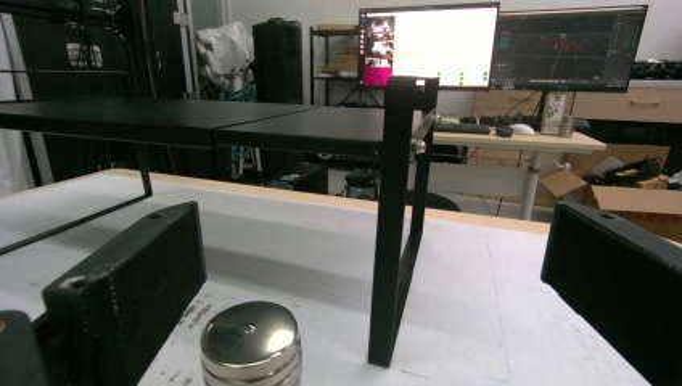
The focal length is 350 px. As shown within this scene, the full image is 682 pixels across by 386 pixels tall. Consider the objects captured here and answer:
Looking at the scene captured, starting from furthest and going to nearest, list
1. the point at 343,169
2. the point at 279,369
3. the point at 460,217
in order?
the point at 343,169 > the point at 460,217 > the point at 279,369

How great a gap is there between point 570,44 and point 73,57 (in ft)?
7.518

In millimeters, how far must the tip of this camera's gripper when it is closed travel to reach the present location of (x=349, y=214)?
366

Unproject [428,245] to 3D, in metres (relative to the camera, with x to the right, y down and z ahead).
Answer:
(0.100, 0.059, 0.395)

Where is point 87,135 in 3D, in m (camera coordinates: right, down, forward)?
(-0.187, -0.042, 0.256)

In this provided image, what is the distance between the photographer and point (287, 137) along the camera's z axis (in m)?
0.207

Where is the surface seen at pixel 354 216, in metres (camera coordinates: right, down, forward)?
(0.020, 0.032, 0.470)

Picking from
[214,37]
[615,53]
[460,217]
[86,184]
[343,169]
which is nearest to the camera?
[460,217]

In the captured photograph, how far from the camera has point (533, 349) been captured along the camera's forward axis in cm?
24.4

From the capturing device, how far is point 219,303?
0.288m

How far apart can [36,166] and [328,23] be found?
8.065ft

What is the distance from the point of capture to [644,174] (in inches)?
72.16

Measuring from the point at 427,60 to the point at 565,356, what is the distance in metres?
1.535

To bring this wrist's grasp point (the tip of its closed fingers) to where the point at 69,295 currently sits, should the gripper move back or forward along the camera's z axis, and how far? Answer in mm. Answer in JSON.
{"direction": "back", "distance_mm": 62}

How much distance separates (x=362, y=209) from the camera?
0.498 m

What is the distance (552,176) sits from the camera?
206.7 cm

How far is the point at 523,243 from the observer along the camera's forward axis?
1.314ft

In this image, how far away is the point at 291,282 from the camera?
319 mm

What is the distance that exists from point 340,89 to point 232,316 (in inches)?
133.40

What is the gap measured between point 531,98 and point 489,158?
0.678 meters

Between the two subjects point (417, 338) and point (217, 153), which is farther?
point (217, 153)

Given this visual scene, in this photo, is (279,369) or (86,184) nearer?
(279,369)

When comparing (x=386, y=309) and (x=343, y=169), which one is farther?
(x=343, y=169)

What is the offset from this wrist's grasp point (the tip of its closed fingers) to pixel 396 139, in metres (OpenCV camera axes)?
(0.020, -0.036, 0.066)

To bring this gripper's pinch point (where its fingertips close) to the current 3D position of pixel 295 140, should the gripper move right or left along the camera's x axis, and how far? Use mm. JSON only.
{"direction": "left", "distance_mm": 36}

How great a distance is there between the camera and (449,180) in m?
1.787

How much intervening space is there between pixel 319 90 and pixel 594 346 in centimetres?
339.9
